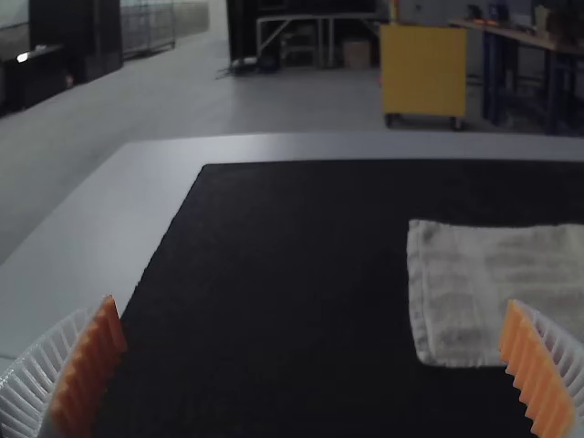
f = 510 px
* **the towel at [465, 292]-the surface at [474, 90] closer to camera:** the towel at [465, 292]
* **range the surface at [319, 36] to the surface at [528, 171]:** 595 cm
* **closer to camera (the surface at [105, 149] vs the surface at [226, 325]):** the surface at [226, 325]
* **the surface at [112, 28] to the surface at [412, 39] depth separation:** 246 cm
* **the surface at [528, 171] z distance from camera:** 83 cm
